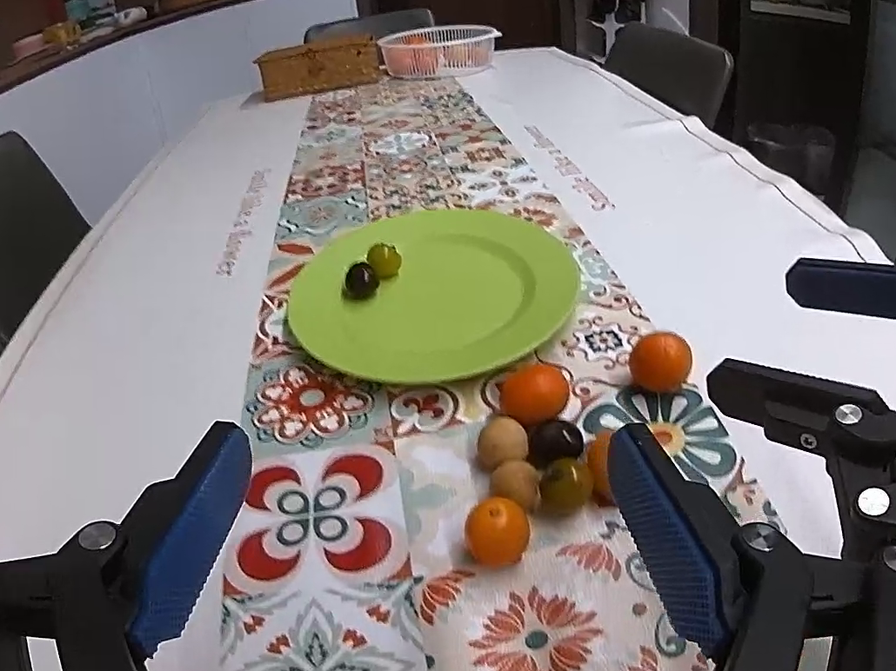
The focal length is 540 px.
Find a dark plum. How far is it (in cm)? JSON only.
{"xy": [555, 441], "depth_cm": 26.6}
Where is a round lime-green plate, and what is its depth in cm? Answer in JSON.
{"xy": [460, 322], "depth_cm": 38.3}
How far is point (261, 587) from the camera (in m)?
0.232
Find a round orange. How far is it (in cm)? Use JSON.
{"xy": [536, 394], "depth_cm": 28.4}
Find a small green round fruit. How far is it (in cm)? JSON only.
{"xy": [385, 259], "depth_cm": 43.1}
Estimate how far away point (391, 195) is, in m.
0.589
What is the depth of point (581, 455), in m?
0.272
